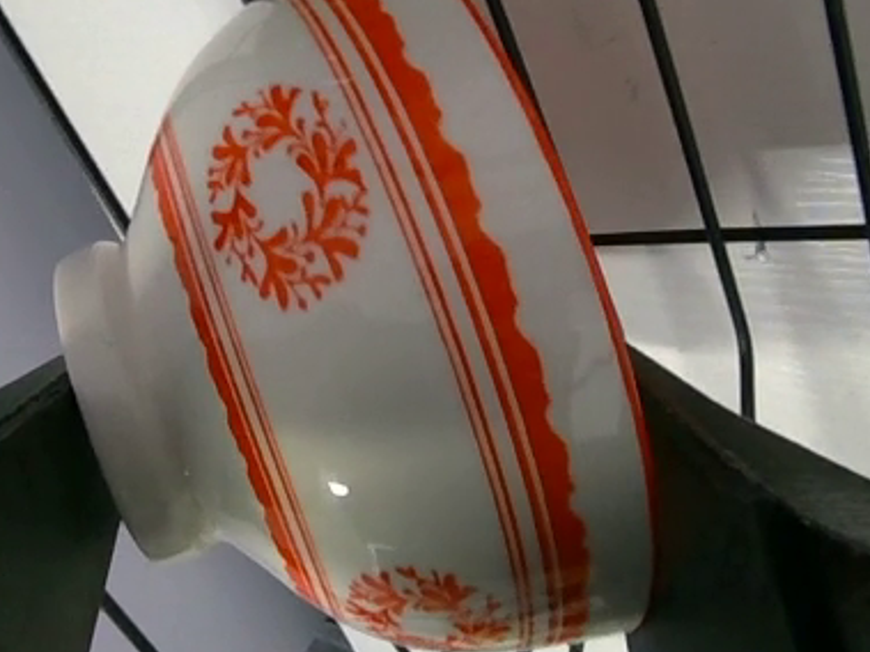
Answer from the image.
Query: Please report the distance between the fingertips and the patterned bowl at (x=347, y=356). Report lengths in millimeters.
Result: Distance is 61 mm.
